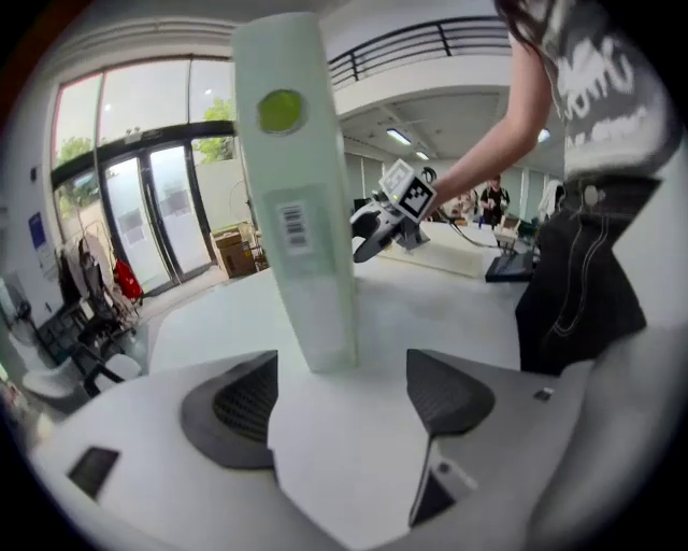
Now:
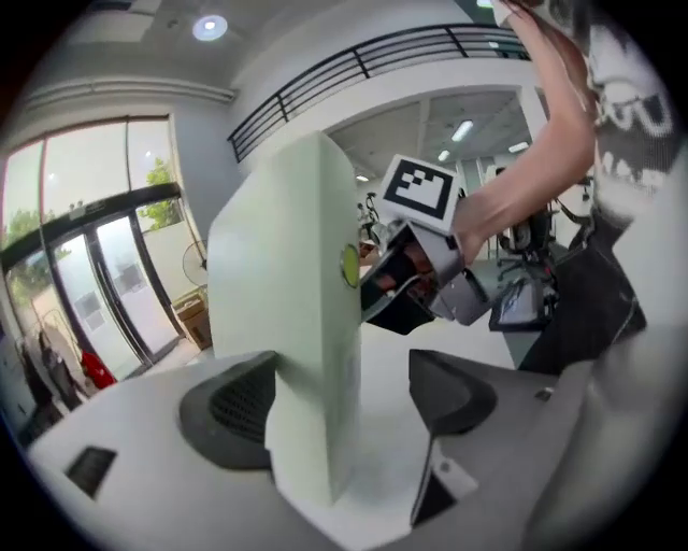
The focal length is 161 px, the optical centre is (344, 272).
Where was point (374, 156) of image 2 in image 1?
[440, 135]
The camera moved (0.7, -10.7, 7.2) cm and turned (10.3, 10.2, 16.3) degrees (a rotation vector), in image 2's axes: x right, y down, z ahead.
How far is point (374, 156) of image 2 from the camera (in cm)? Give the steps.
Match in image 1: (440, 135)
Lens distortion: too large to triangulate
Estimated depth ≈ 427.0 cm
